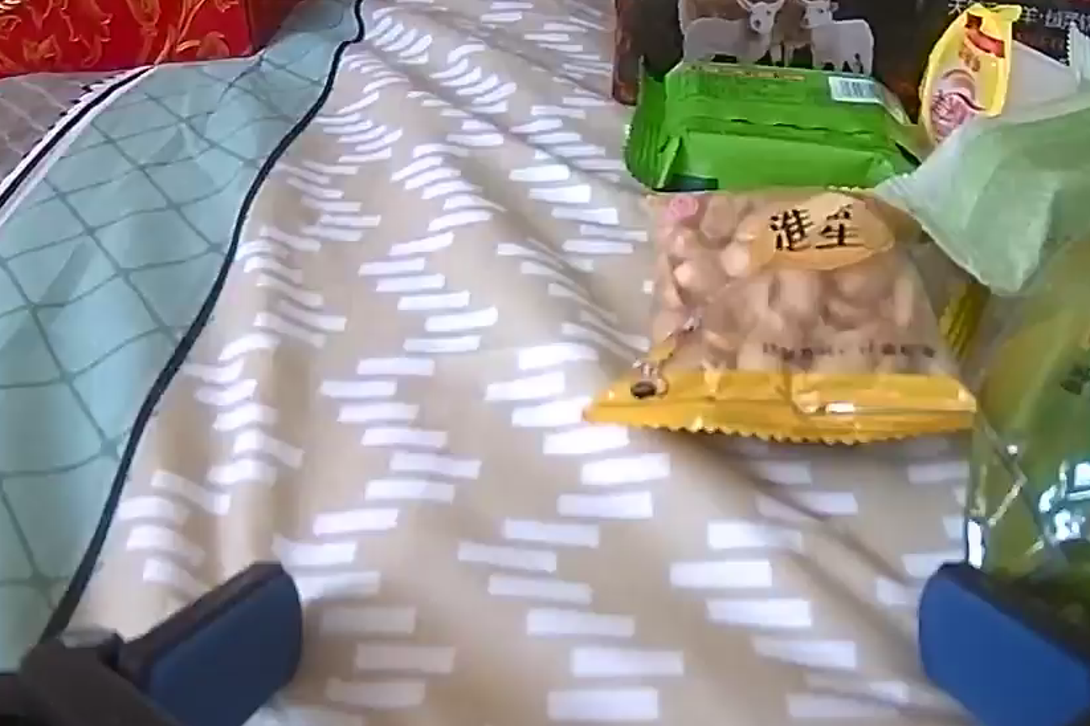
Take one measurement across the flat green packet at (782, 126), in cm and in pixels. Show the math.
True size ≈ 7.8 cm
Endpoints: (628, 126), (915, 126)
Apparent size = 915 − 628 = 287 px
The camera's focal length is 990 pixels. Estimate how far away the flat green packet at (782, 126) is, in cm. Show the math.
Distance from the camera = focal length × true size ÷ apparent size = 990 × 7.8 ÷ 287 = 26.9 cm
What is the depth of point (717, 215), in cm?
21.1
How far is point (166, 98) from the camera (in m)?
0.307
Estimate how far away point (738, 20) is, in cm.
26.8
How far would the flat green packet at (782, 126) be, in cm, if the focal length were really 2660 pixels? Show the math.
Distance from the camera = focal length × true size ÷ apparent size = 2660 × 7.8 ÷ 287 = 72.3 cm
